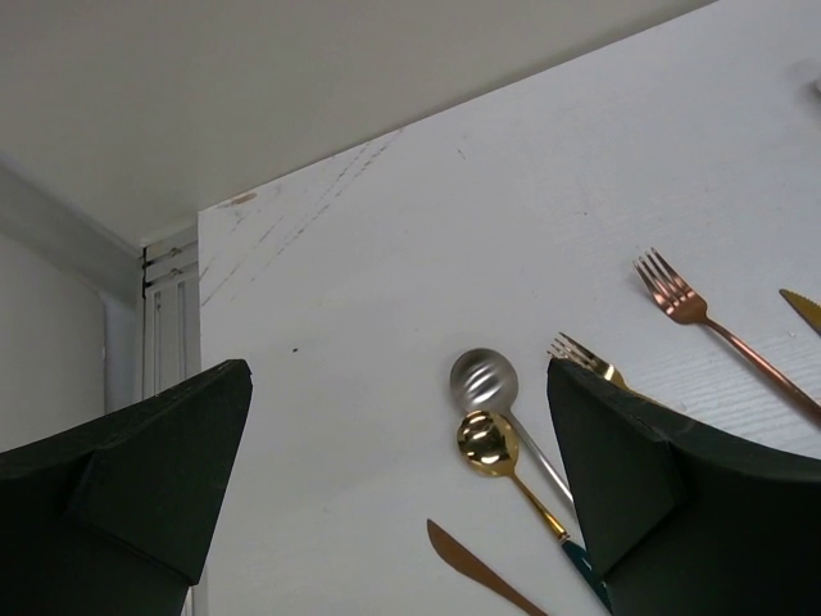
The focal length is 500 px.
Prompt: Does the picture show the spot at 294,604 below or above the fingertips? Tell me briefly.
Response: The spot at 294,604 appears below the fingertips in the picture.

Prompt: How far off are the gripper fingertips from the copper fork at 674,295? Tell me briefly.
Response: Close to 29.4 cm.

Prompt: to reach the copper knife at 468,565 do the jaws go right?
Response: yes

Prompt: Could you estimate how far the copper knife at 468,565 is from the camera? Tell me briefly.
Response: I'd say 33.0 cm.

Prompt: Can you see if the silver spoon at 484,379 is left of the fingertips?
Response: no

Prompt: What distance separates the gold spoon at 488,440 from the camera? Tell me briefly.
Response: Close to 33.9 cm.

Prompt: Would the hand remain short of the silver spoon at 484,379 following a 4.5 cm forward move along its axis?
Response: yes

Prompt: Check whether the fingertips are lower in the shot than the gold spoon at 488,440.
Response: No.

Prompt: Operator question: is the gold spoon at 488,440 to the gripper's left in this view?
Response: no

